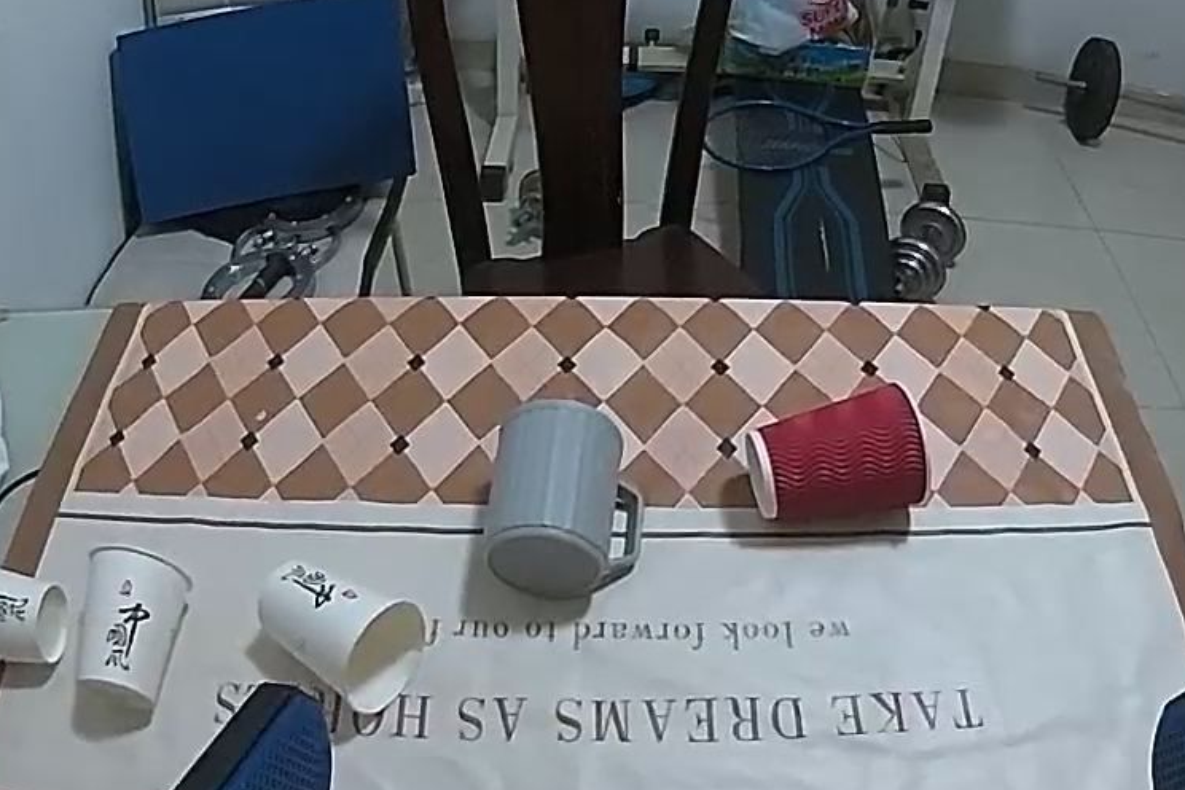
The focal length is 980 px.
Prompt: I need the grey mug at the red ribbed cup near (849, 454). Do I move it left or right in the picture?
Response: Right

Prompt: Is the red ribbed cup near (849, 454) narrow enough to fit between the fingers when they open to 100 mm? Return a boolean.
Response: True

Prompt: The white paper cup near (363, 641) doesn't move. Which direction in the frame, up or down, does the red ribbed cup near (849, 454) have to travel to reach it?
Response: Down

Prompt: Image question: is the grey mug up or down from the white paper cup near (363, 641)?
Response: Up

Prompt: Seen from the wrist camera, is moving the red ribbed cup near (849, 454) toward the white paper cup near (363, 641) a move to the right or to the left?
Response: Left

